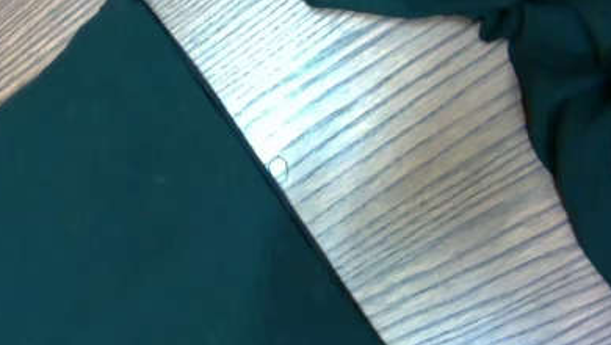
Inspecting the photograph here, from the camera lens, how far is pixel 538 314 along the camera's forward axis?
0.280 m

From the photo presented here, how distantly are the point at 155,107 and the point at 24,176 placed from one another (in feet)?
0.322

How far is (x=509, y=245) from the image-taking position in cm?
27.8

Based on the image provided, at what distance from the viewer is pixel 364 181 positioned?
0.281 metres

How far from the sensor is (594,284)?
27.7cm

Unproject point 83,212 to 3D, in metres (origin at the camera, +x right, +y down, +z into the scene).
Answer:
(-0.136, 0.024, 0.296)

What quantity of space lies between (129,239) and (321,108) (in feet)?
0.449

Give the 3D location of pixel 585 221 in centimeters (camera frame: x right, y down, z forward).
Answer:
(13.4, 2.4, 26.6)

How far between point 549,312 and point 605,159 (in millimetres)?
83

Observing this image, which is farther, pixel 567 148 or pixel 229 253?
pixel 229 253

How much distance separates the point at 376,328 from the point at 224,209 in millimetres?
108

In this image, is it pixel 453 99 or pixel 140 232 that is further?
pixel 140 232

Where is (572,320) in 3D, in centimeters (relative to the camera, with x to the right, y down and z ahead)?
(13.6, 7.7, 27.9)

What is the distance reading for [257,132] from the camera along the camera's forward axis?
28.3 cm

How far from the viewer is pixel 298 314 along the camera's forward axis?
0.290 metres

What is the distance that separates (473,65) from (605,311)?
142 millimetres

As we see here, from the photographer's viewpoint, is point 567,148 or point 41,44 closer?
point 567,148

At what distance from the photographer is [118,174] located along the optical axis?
0.956ft

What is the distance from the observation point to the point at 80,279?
300mm

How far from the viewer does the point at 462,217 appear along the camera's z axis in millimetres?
279

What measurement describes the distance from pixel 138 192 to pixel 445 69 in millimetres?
181
